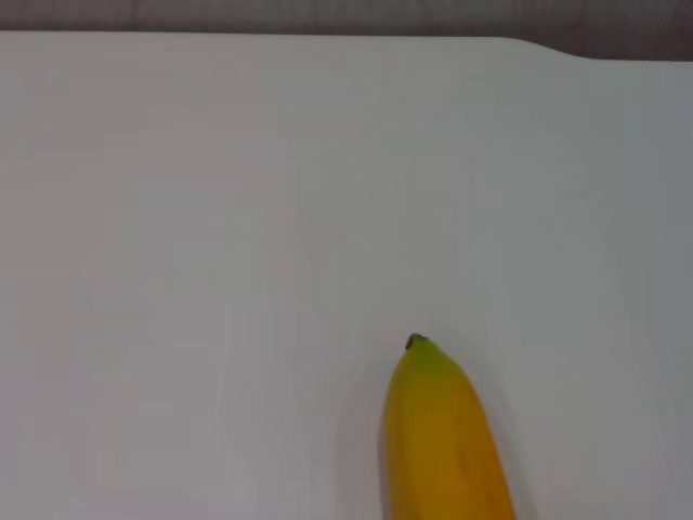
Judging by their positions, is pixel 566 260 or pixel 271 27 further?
pixel 271 27

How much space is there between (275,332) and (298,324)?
0.012 metres

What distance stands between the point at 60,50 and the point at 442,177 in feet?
0.817

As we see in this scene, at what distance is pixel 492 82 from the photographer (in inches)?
15.96

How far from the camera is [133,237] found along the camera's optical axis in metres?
0.342

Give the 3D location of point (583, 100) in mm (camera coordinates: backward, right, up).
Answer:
(-400, 146, 98)

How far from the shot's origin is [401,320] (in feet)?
1.059

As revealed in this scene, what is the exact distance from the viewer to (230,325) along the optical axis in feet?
1.042

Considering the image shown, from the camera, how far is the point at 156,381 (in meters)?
0.302

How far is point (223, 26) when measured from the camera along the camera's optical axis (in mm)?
426

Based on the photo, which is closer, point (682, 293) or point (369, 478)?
point (369, 478)

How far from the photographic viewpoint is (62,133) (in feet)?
1.239

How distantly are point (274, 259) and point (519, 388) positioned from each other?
0.135 meters

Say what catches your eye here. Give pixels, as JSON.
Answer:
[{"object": "banana", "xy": [446, 439]}]

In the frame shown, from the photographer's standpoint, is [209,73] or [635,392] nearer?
[635,392]

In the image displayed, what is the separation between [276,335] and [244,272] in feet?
0.129

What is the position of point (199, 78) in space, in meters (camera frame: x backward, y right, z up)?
(-0.402, -0.085, 0.112)

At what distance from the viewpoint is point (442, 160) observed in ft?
1.231
